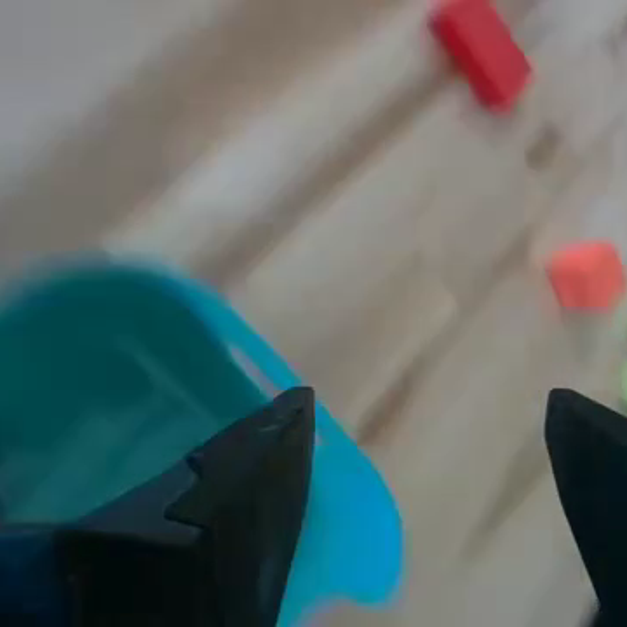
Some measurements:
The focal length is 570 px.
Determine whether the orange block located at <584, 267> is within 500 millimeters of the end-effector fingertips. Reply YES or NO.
YES
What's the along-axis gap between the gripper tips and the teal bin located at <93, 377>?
88 millimeters
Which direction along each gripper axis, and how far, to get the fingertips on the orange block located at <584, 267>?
100 millimeters to the right, 26 millimeters down, 215 millimeters forward
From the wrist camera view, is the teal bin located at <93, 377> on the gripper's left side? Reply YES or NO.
YES
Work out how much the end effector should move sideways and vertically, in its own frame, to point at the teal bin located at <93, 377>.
118 millimeters to the left, 34 millimeters down
